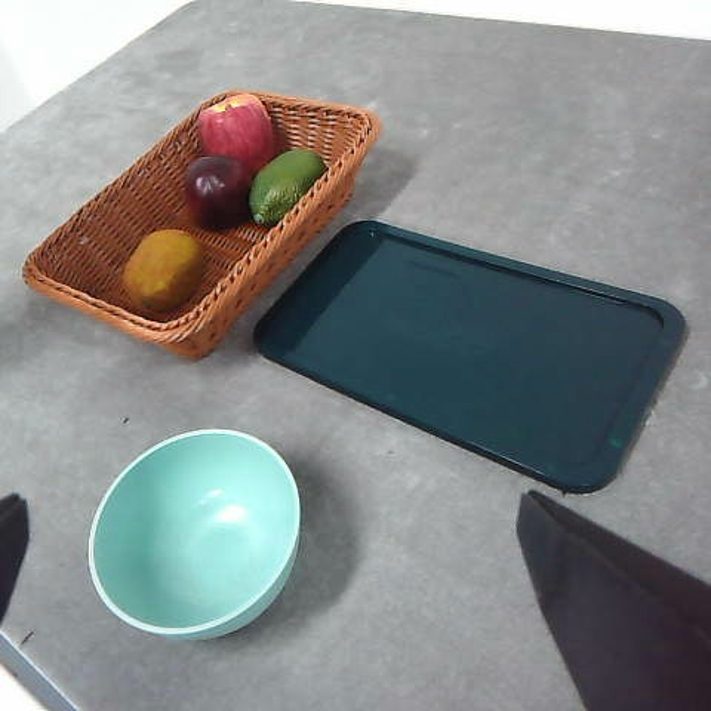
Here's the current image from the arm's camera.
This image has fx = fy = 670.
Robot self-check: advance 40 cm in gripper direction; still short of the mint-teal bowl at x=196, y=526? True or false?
False.
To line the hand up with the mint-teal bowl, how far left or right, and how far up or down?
4.8 cm to the left and 17.9 cm down.
